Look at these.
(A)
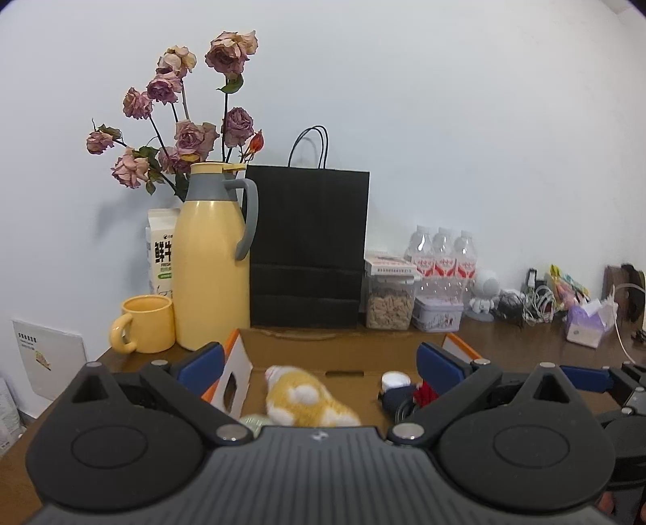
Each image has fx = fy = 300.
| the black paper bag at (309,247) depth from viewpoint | 60 cm |
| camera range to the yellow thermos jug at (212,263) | 44 cm |
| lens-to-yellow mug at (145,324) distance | 42 cm |
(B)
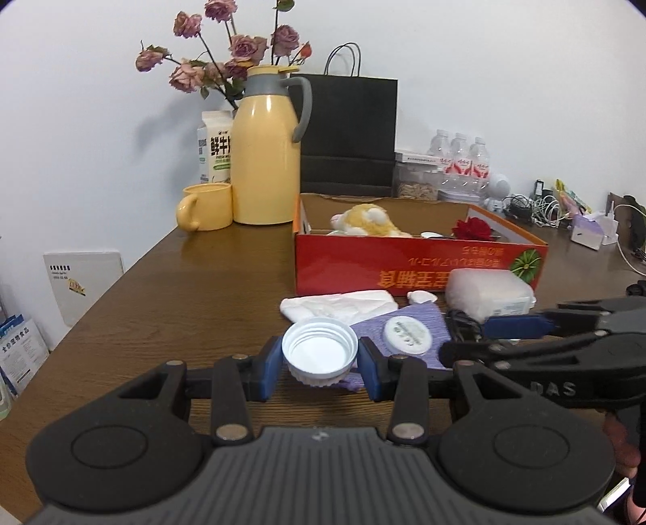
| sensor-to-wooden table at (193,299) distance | 31 cm |
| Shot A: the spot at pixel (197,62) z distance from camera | 59 cm |
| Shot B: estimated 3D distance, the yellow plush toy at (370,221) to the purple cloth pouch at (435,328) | 15 cm |
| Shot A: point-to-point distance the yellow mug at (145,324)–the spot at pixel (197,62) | 64 cm |
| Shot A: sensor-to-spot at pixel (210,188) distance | 44 cm |
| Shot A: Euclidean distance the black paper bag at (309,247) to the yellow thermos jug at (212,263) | 21 cm |
